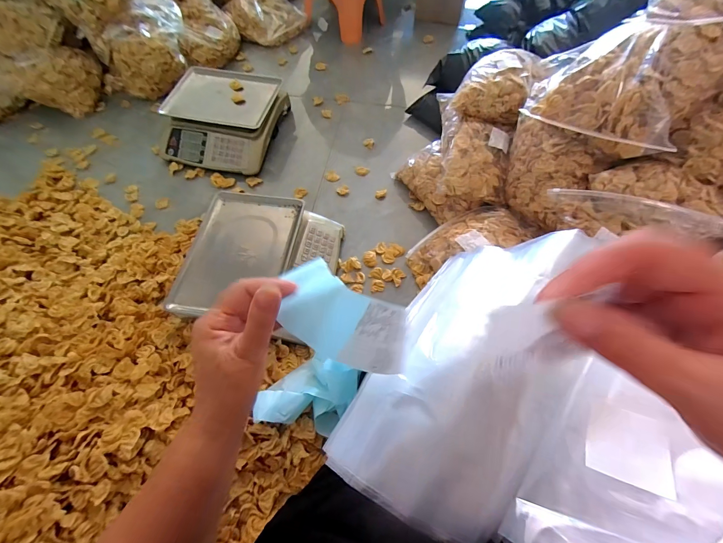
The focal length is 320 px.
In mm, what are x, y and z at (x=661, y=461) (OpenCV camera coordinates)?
(248, 157, 262)

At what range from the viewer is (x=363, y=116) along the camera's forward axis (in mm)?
1146

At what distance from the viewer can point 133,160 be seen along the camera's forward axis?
1040 millimetres

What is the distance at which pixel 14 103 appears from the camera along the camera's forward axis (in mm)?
1129

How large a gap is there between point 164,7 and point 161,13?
2.7cm

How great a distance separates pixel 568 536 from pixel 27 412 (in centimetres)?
86.2

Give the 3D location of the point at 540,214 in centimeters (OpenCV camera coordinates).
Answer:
(42.7, -13.5, 75.8)

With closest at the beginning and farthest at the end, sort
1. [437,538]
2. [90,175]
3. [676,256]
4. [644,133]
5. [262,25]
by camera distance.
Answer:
[676,256] → [437,538] → [644,133] → [90,175] → [262,25]

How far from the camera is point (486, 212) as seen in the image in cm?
85.0

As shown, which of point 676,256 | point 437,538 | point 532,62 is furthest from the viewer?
point 532,62

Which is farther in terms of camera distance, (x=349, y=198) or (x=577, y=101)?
(x=349, y=198)

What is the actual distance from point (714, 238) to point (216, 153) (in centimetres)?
123.9

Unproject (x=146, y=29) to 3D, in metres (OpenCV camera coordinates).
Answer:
(-0.725, -0.816, 1.070)

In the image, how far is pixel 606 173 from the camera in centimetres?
65.9

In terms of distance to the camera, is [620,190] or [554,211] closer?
[620,190]

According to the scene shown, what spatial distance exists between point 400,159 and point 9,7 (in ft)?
4.276

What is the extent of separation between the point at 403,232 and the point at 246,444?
0.642 metres

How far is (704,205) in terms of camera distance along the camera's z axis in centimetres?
60.8

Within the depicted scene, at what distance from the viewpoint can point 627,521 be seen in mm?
253

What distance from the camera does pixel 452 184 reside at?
82.2 cm

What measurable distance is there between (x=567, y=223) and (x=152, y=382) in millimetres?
963

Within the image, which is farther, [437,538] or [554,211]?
[554,211]

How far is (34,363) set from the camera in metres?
0.655
